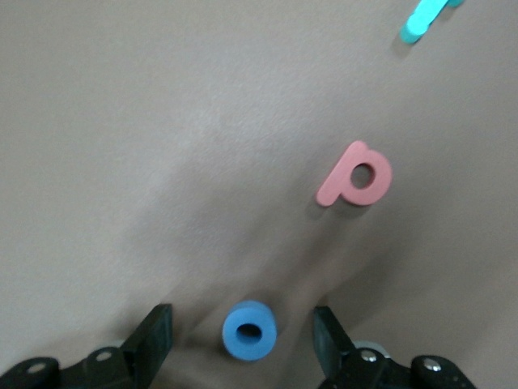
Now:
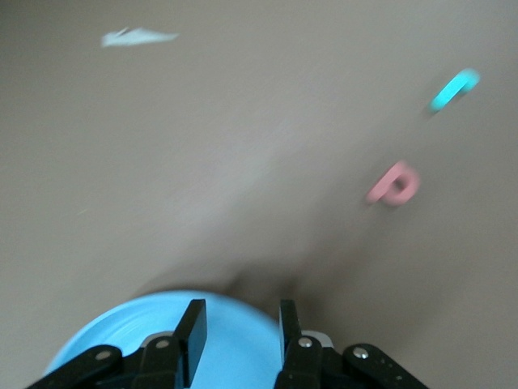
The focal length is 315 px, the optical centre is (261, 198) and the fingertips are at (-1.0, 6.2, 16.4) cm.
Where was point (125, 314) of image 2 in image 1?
out of view
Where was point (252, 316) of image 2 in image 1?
out of view
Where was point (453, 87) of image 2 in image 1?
[436, 1]
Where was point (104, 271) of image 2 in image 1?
out of view
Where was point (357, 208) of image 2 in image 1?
[300, 221]
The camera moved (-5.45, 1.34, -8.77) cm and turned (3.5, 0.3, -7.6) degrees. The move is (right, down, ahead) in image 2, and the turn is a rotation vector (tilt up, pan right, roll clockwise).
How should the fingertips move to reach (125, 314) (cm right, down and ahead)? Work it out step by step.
Match in image 1: out of view, so can't triangulate
Estimated depth: about 21.4 cm
Right of the camera = (x - centre x) * depth / focal length = (125 - 261) * 21.4 / 315 = -9.2 cm
Down from the camera = (y - centre y) * depth / focal length = (314 - 198) * 21.4 / 315 = 7.9 cm
Offset = (right, down, depth) - fingertips = (-9.2, 7.9, 21.4) - (-1.0, 6.2, 16.4) = (-8.2, 1.7, 5.0) cm
Between the fingers? no
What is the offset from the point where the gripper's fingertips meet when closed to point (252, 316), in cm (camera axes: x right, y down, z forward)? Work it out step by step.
Match in image 1: out of view, so can't triangulate
Estimated depth: about 21.2 cm
Right of the camera = (x - centre x) * depth / focal length = (252 - 261) * 21.2 / 315 = -0.6 cm
Down from the camera = (y - centre y) * depth / focal length = (316 - 198) * 21.2 / 315 = 7.9 cm
Offset = (right, down, depth) - fingertips = (-0.6, 7.9, 21.2) - (-1.0, 6.2, 16.4) = (0.4, 1.7, 4.8) cm
Between the fingers? no
